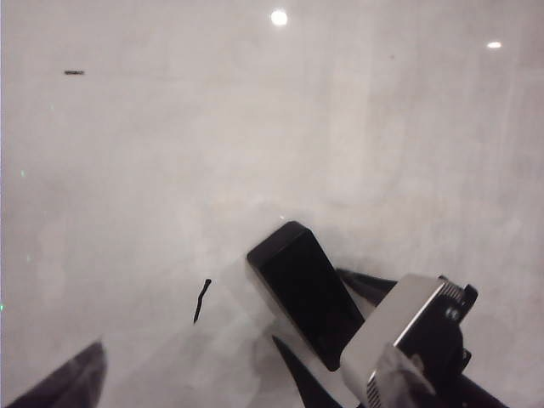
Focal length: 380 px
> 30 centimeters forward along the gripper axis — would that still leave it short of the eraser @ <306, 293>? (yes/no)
No
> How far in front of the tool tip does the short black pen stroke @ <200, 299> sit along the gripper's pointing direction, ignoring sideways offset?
6.2 inches
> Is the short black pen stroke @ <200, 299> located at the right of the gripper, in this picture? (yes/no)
No
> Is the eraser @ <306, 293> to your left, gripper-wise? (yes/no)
No
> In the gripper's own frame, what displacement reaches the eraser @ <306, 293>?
1.1 inches to the right, then 4.9 inches down, then 6.4 inches forward
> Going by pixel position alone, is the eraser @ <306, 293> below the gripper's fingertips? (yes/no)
No
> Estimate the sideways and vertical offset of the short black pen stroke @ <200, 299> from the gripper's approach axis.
2.1 inches to the left, then 5.0 inches down
